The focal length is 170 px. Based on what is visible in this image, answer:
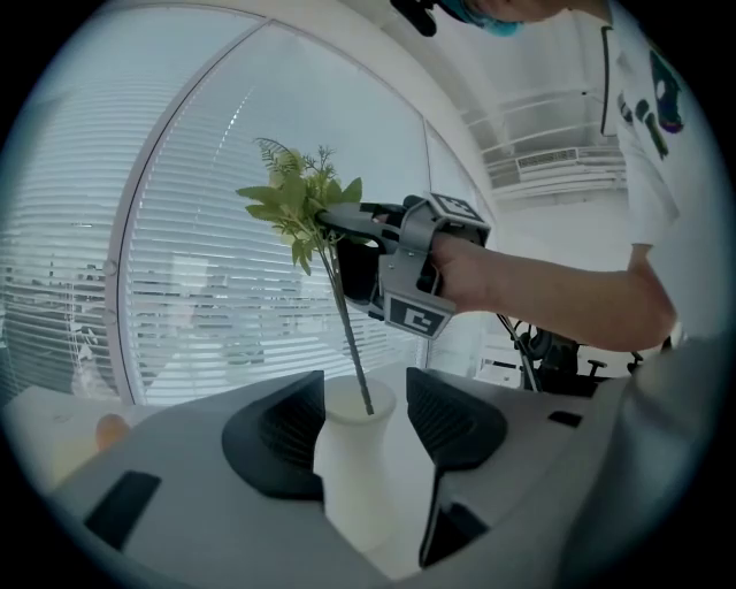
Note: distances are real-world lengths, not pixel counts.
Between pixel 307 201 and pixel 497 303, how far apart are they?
246 millimetres

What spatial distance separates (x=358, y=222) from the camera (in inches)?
6.92

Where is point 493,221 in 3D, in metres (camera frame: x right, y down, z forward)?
(1.824, -1.041, 2.096)

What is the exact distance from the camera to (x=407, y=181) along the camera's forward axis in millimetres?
726

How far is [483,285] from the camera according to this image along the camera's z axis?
0.136 m

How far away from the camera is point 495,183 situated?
2.155m

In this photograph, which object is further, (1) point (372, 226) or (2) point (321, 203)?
(2) point (321, 203)

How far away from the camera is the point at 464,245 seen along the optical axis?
0.147m

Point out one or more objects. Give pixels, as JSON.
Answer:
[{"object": "stems", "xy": [353, 349]}, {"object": "vase", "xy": [351, 459]}]

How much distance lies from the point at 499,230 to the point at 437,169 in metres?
2.179

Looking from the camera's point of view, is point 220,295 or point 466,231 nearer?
point 466,231

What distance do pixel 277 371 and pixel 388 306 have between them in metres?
0.405

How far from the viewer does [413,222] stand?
0.147 meters

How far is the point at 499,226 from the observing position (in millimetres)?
2310

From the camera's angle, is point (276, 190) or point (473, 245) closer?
point (473, 245)

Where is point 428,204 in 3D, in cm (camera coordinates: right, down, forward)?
(6.5, -9.7, 17.2)

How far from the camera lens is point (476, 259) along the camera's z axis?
5.50 inches

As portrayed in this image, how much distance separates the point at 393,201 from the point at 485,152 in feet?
8.757
